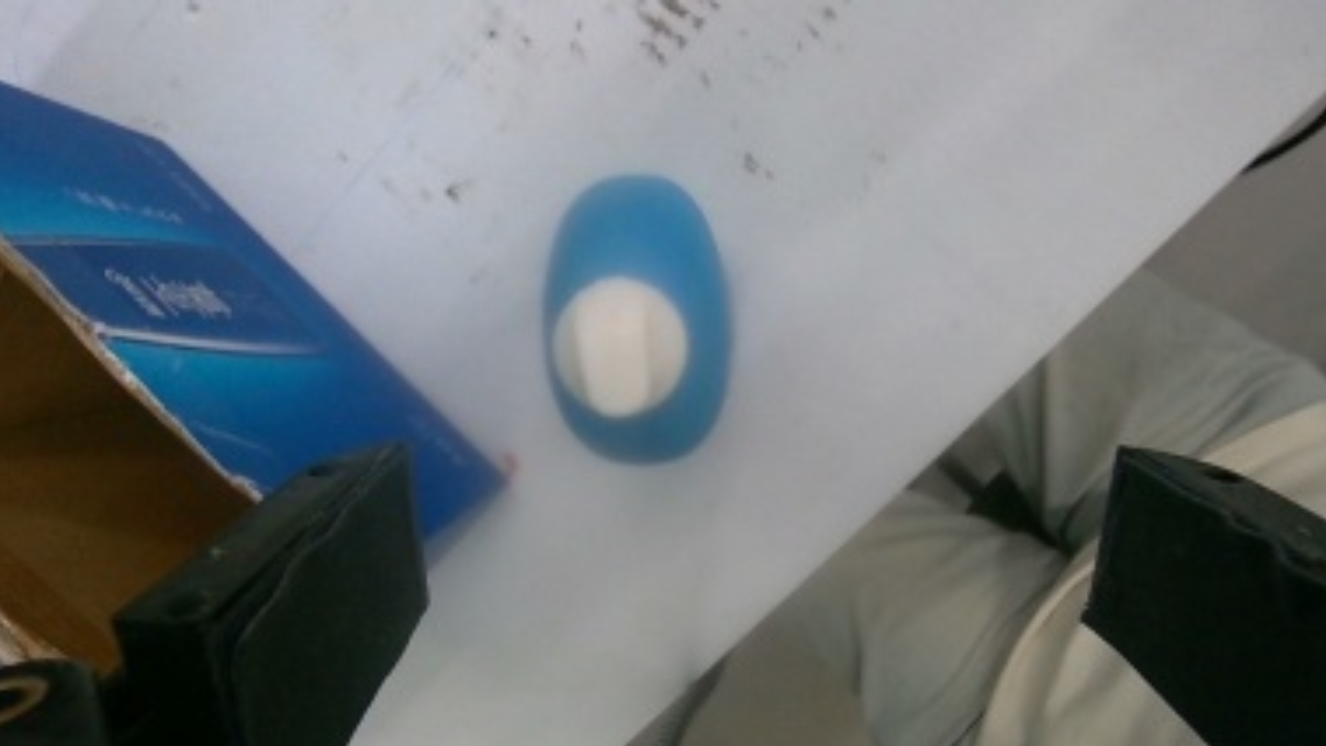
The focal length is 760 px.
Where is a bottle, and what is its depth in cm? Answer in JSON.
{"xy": [638, 316], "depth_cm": 18.0}
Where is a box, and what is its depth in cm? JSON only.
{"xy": [201, 351], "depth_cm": 26.1}
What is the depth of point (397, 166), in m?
0.372
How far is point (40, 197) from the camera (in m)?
0.254
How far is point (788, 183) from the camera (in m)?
0.359
